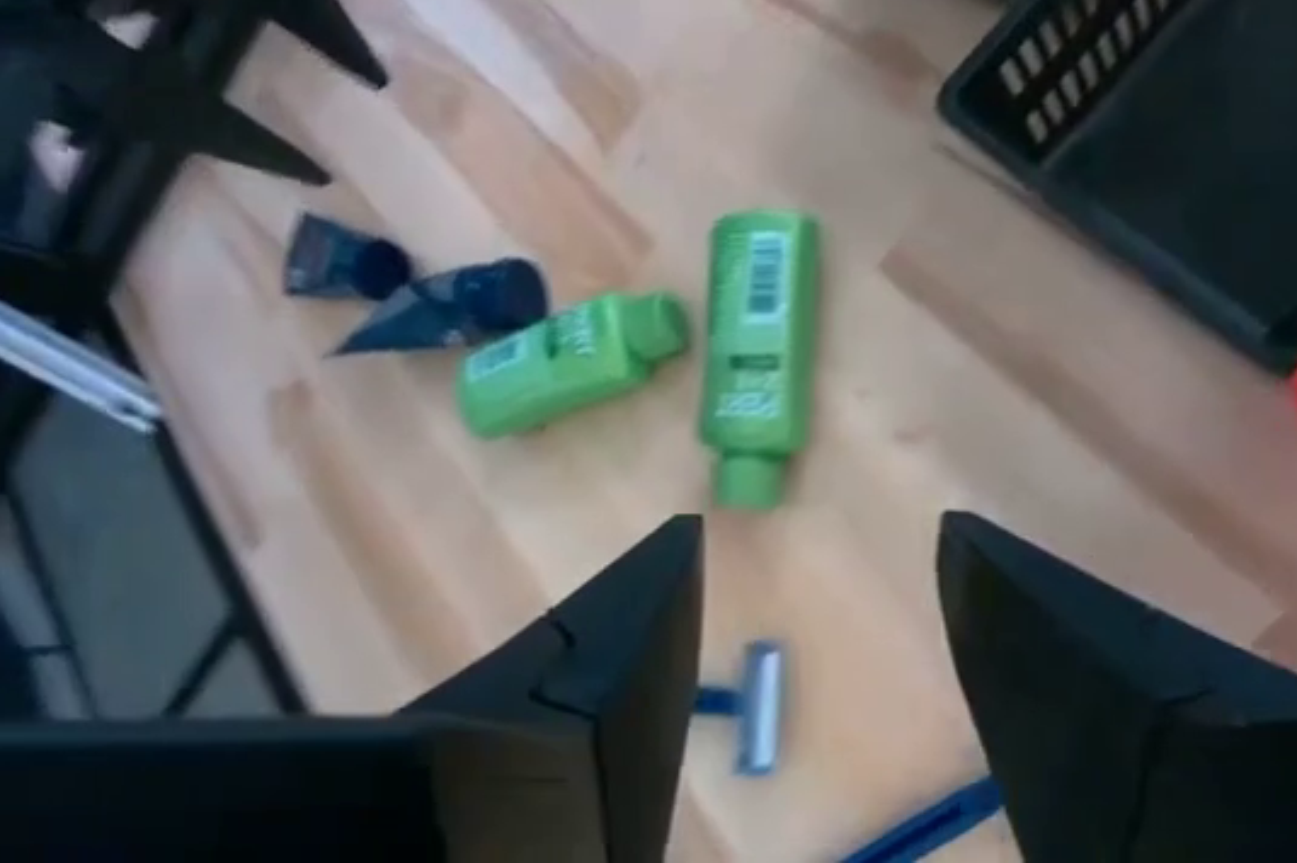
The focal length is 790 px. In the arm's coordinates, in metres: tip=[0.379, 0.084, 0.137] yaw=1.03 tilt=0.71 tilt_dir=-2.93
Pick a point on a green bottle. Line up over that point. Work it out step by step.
Green bottle: pixel (585, 355)
Where the gripper would land: (1047, 543)
Offset right in the picture: about -0.151 m
Offset up in the picture: about 0.067 m
Picture right, in the arm's axes = (cos(yaw), sin(yaw)) = (cos(1.03), sin(1.03)) = (0.515, 0.857)
Picture up, in the arm's axes = (-sin(yaw), cos(yaw)) = (-0.857, 0.515)
Move = offset right * picture right + offset up * picture up = -0.151 * (0.515, 0.857) + 0.067 * (-0.857, 0.515) = (-0.135, -0.095) m
New position = tip + move = (0.379, 0.084) + (-0.135, -0.095) = (0.244, -0.011) m
Length of the move = sqrt((-0.135)^2 + (-0.095)^2) = 0.165 m
Lined up before the move (within 0.02 m)? 0.165 >= 0.02, so no
